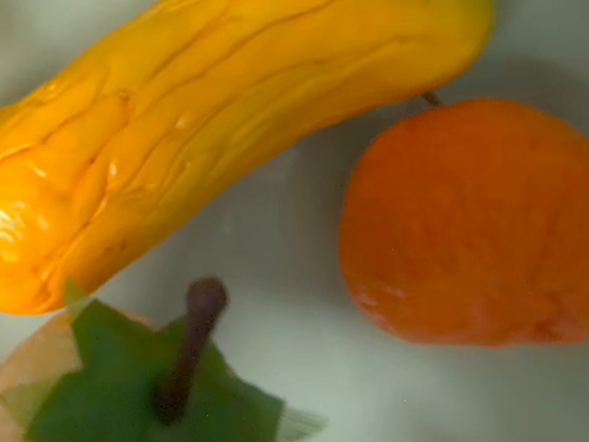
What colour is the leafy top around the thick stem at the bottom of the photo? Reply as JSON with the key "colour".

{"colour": "green"}

Which of the point at [87, 9] or the wrinkled yellow cob near [203, 98] is the shorter distance from the camera?

Closer: the wrinkled yellow cob near [203, 98]

What's the depth of the point at [116, 143] in this frame? No need to be exact.

It's about 95 millimeters away.

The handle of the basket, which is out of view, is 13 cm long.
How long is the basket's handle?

13 cm

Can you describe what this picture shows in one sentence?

A close-up of a long, wrinkled yellow object, a rounded orange one, and part of another with a green leafy top and a brown stem, all on a pale surface.

In this picture, how far from the camera is the point at [570, 292]? No need to be exact.

I'd estimate 114 millimeters.

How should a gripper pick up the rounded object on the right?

Gently, around its sides.

